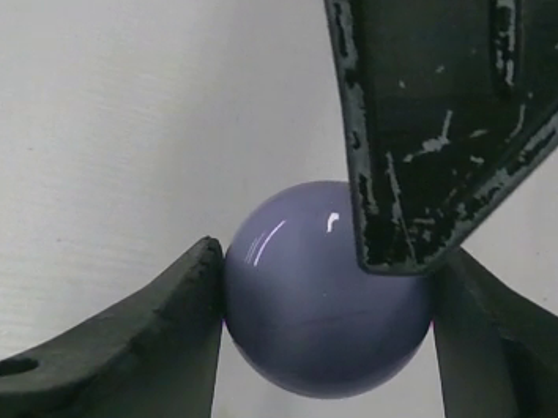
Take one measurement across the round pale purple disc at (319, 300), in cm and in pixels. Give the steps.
Real span ≈ 4.7 cm
Endpoints: (250, 216), (385, 380)
Span in the image = √((385 − 250)² + (380 − 216)²) = 212 px
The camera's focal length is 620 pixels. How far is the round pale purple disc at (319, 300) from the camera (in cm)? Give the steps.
Depth = focal length × real span / span in the image = 620 × 4.7 / 212 = 13.7 cm
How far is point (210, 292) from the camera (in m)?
0.125
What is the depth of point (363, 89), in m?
0.088
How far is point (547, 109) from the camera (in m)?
0.083
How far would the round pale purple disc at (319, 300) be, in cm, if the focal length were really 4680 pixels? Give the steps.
Depth = focal length × real span / span in the image = 4680 × 4.7 / 212 = 103.8 cm
